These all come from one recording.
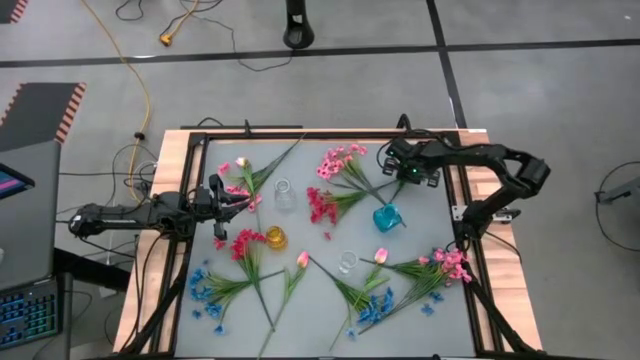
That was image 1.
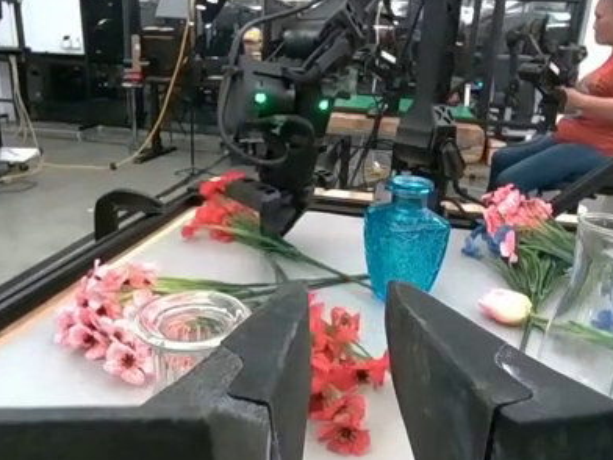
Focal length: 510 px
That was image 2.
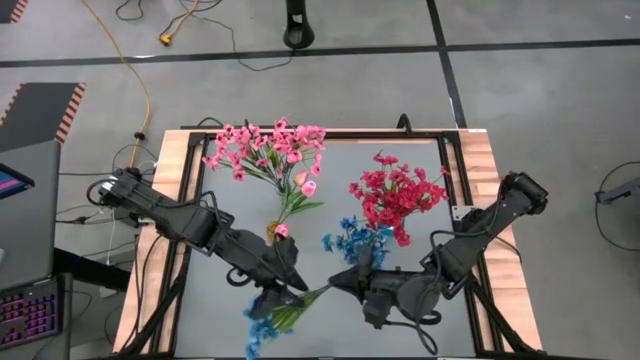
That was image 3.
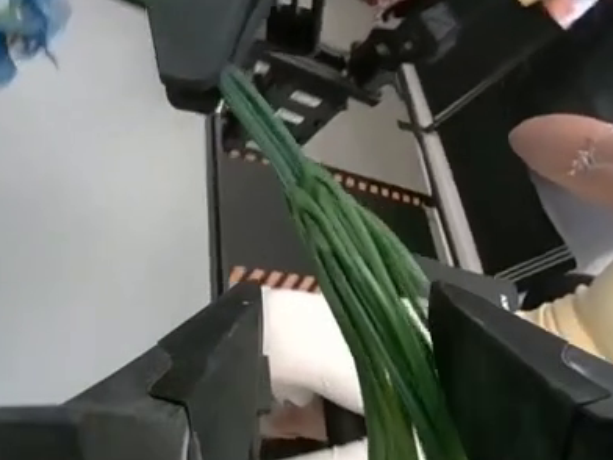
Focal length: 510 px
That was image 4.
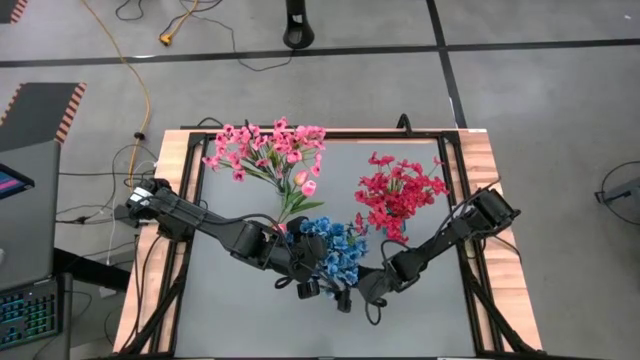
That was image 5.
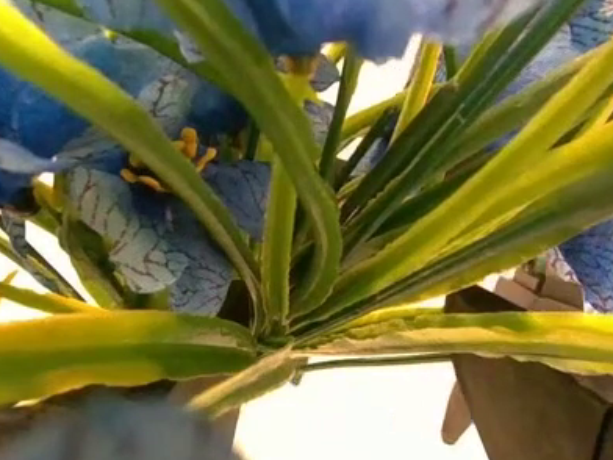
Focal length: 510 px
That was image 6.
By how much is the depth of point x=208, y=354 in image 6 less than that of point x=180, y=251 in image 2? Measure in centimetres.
54.6 cm
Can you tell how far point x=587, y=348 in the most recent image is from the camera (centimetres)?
about 7.2 cm
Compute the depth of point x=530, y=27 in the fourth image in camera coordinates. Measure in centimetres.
about 205.6 cm
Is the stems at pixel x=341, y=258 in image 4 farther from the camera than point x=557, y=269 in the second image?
no
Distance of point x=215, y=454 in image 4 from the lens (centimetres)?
about 7.1 cm
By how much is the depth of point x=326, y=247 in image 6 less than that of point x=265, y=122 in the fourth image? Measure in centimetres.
3.2 cm
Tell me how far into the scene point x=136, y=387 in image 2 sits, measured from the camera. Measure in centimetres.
about 37.8 cm
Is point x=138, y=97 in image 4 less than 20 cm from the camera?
no
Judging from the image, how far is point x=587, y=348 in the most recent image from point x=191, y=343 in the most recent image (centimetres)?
about 5.7 cm
